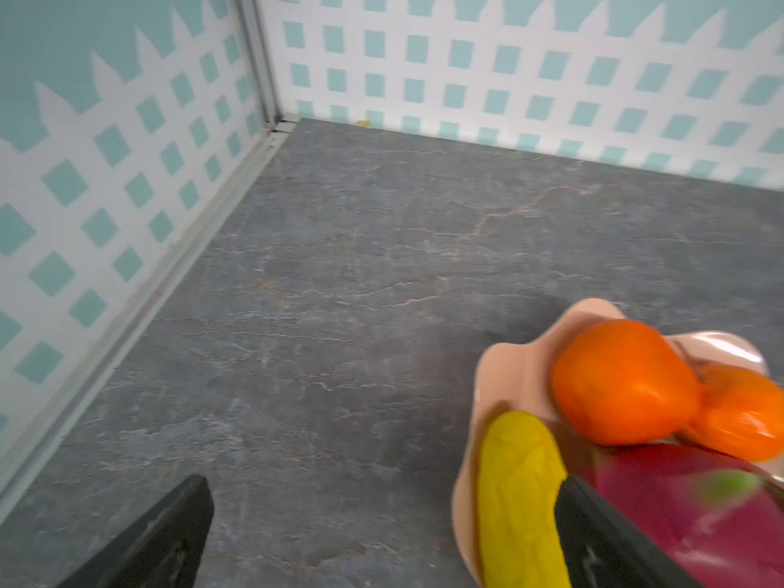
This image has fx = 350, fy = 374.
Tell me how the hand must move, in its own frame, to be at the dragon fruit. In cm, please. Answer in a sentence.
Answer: Getting the fingertips onto the dragon fruit requires moving 17.6 cm to the right, 7.5 cm down and 2.7 cm forward.
